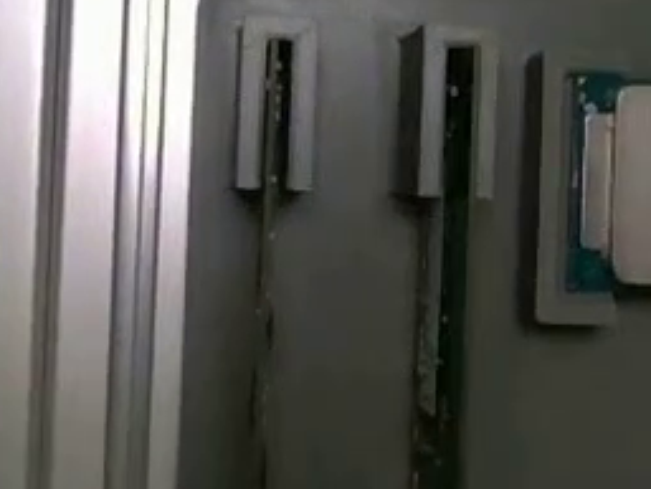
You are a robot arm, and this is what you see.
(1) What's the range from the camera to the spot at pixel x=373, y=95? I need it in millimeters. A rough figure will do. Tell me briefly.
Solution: About 224 mm from the camera.
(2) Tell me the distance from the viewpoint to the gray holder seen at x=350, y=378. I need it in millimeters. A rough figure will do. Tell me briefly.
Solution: Roughly 226 mm from the viewpoint.
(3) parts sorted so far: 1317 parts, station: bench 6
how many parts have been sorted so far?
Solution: 1317 parts
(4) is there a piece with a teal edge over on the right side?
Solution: yes, there is
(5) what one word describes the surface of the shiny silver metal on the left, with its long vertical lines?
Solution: grooved
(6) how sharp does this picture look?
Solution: it's fairly soft and blurry, without much fine detail.
